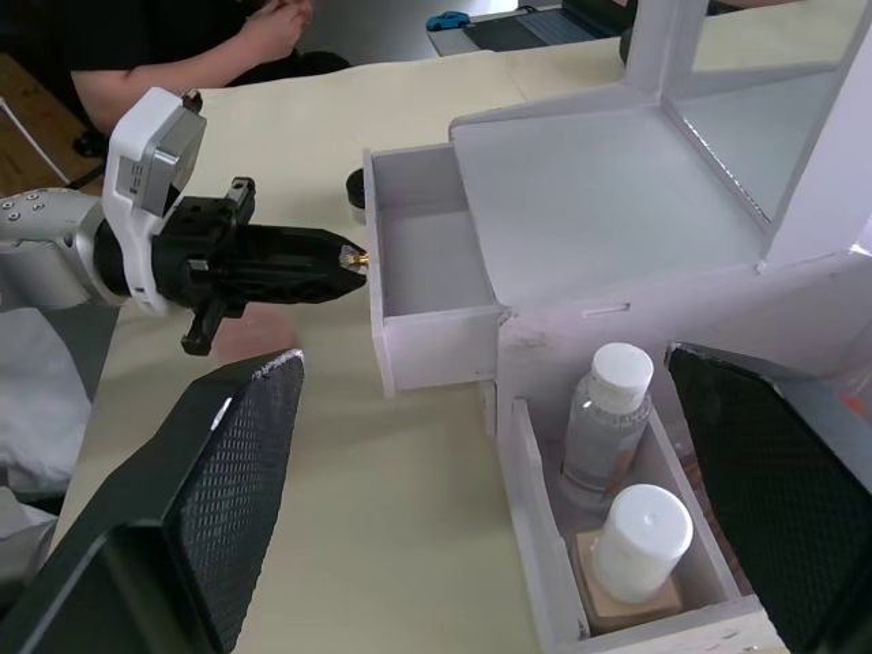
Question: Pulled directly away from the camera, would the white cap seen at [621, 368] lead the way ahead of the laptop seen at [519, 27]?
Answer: No.

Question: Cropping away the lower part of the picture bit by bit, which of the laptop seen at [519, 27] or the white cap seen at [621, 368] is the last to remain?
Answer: The laptop.

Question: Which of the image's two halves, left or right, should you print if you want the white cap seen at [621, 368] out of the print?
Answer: Left.

